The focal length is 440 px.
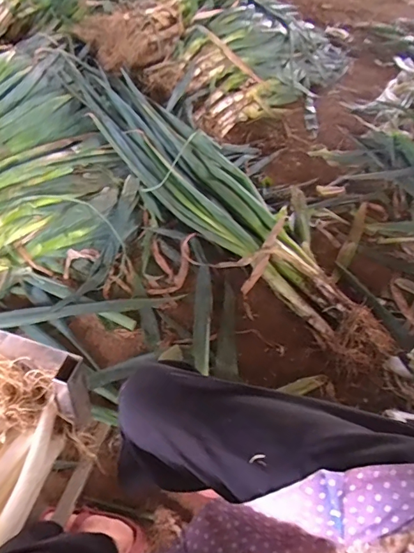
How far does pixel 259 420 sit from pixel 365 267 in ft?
2.59

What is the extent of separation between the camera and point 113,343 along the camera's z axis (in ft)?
3.05

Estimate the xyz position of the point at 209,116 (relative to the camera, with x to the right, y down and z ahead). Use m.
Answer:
(0.007, -0.491, 1.343)

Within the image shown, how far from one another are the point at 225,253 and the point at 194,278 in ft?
0.37

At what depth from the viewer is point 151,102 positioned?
48.38 inches

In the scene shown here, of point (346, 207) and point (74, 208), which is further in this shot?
point (346, 207)

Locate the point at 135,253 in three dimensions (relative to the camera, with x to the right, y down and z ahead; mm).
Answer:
(-175, -57, 1065)

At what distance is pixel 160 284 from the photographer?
3.375 ft

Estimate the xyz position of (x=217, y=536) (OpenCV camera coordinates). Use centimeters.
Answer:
(1.1, 26.2, 44.3)

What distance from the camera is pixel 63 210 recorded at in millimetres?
1032

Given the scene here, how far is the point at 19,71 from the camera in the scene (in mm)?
1136

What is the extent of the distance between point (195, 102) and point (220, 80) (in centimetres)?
13.1

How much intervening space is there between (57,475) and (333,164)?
1129 millimetres

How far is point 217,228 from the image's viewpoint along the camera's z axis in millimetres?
1093

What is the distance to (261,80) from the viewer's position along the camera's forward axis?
58.05 inches

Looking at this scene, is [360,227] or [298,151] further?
[298,151]

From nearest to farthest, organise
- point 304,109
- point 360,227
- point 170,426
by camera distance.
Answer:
1. point 170,426
2. point 360,227
3. point 304,109

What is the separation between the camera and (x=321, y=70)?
1.67 meters

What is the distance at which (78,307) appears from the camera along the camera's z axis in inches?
37.11

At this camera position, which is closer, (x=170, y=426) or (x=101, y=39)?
(x=170, y=426)

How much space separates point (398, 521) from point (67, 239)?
34.60 inches

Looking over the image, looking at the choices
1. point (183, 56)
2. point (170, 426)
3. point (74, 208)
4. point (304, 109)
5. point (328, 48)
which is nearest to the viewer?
point (170, 426)

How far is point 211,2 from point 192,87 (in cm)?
36.0
